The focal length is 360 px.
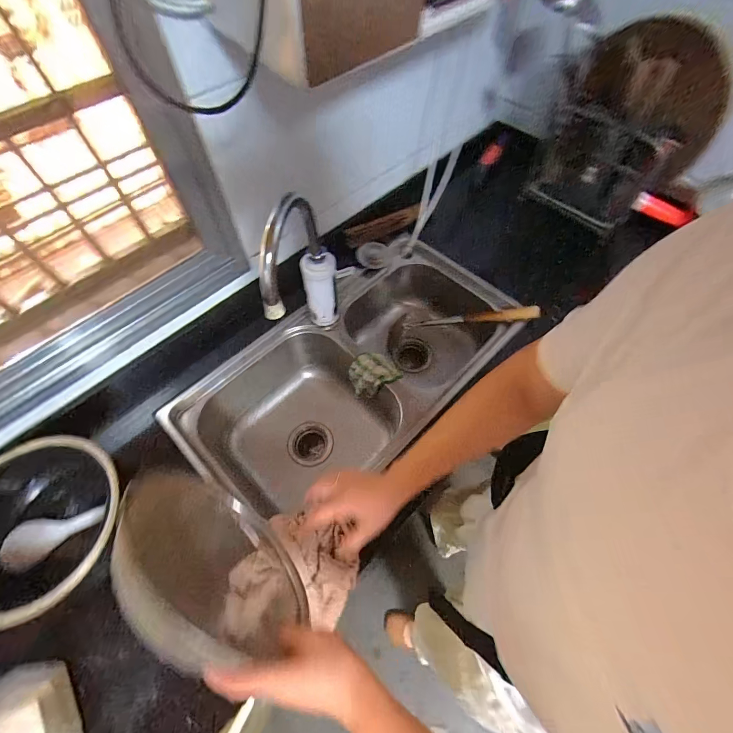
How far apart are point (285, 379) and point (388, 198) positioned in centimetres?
53.6

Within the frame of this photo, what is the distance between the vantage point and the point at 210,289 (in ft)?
2.452

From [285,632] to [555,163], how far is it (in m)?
1.049

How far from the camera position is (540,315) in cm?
79.9

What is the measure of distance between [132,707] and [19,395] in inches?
20.52

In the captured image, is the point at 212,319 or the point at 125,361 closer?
the point at 125,361

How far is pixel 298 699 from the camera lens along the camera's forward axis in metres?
0.322

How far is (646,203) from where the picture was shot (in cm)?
77.3

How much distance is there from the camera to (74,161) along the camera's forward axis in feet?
2.160

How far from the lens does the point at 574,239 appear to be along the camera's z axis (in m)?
0.934

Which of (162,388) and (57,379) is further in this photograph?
(162,388)

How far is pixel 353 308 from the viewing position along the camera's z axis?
949 mm

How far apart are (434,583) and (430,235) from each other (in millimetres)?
1115

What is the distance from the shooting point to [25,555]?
0.550 m

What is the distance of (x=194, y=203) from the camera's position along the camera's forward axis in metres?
0.620

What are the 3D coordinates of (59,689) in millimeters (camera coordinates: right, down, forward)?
(-412, 434, 486)

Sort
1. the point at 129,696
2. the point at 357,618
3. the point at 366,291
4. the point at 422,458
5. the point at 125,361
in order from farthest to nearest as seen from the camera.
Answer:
the point at 357,618 > the point at 366,291 > the point at 125,361 > the point at 129,696 > the point at 422,458

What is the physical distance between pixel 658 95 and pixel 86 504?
1.322 meters

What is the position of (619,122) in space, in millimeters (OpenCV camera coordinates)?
(539, -521, 771)

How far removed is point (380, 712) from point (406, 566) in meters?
1.024

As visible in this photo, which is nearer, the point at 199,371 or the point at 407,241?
the point at 199,371

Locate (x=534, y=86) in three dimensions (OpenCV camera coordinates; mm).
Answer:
(414, -689, 889)

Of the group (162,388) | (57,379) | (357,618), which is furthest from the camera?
(357,618)
